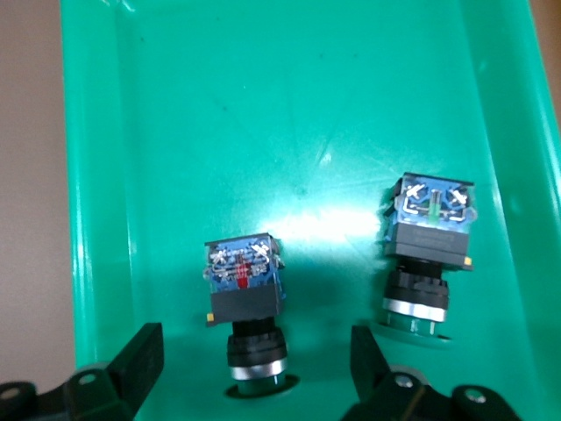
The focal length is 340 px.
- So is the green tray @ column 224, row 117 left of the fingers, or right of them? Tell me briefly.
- Relative to the gripper, the green tray @ column 224, row 117 is on the left.
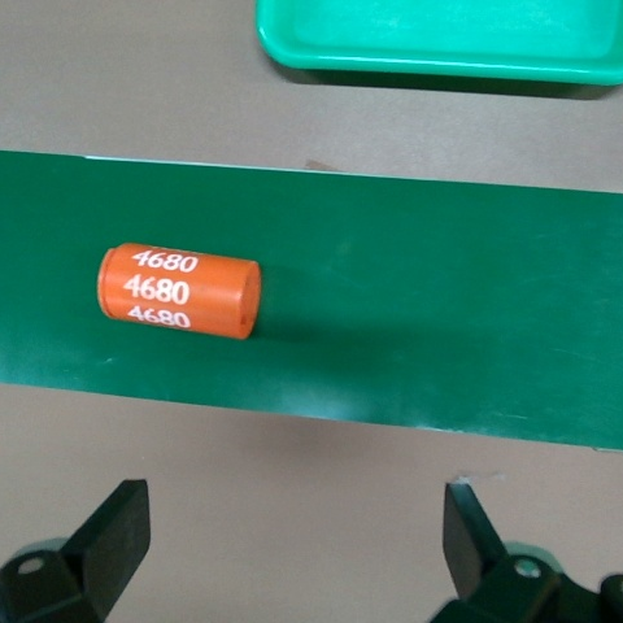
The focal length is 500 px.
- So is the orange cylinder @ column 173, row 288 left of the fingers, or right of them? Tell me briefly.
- Relative to the gripper, the orange cylinder @ column 173, row 288 is on the left.
